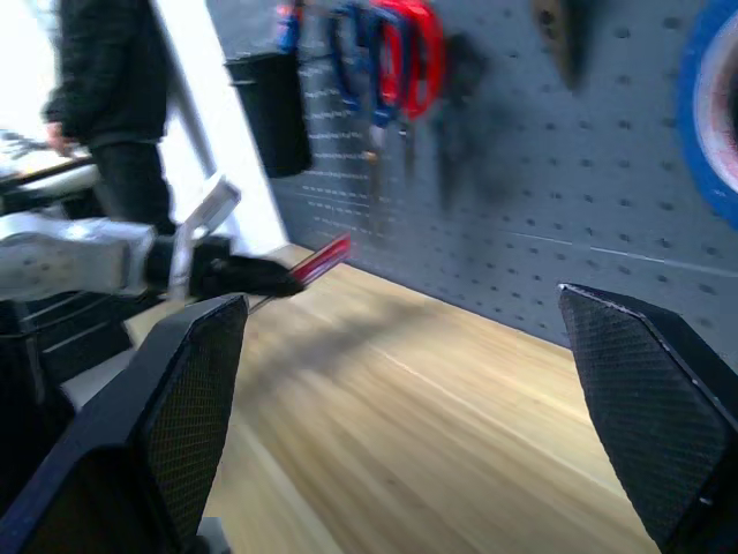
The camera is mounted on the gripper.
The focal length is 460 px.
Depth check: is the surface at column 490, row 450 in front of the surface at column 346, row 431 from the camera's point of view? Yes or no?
Yes.
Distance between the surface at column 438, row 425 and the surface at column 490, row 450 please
Roughly 0.05 metres.
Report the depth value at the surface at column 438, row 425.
Roughly 0.35 metres.
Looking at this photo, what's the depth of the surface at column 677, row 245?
Roughly 0.29 metres.
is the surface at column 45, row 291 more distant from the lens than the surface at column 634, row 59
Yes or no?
Yes.
